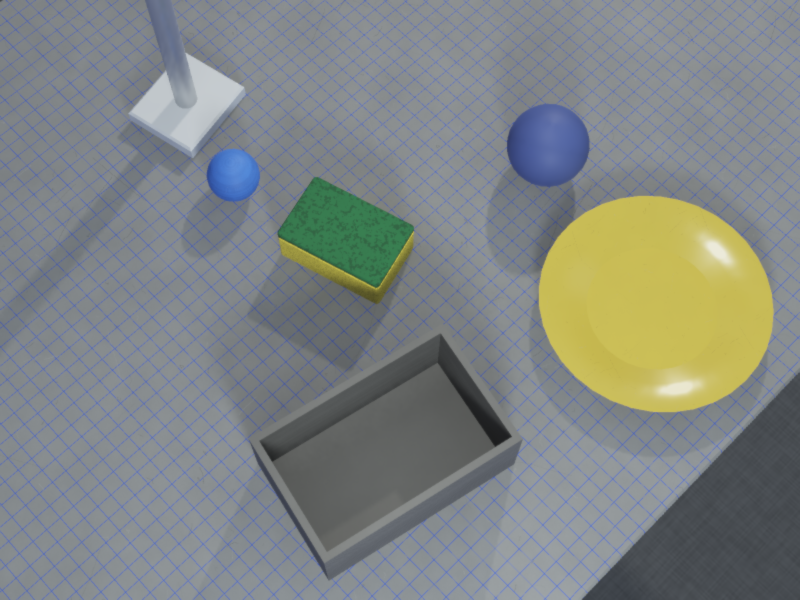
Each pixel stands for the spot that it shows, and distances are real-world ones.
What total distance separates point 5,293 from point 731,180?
598mm

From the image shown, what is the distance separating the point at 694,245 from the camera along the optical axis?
1006mm

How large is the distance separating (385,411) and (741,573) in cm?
92.6

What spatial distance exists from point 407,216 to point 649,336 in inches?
8.55

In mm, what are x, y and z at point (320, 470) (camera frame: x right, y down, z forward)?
(-60, 128, 939)

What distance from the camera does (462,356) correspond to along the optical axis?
2.974 ft

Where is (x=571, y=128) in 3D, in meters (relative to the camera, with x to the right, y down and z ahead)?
(0.135, -0.135, 0.985)

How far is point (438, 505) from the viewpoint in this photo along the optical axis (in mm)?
910

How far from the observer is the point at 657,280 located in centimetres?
99.9

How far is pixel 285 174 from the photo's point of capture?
1.04 meters

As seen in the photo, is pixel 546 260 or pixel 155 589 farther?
pixel 546 260

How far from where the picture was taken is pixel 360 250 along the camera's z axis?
0.97 m

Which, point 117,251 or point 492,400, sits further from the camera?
point 117,251

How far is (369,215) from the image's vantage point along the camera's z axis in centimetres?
98.1

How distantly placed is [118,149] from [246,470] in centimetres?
30.0

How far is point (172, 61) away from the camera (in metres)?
0.98

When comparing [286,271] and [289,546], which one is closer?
[289,546]
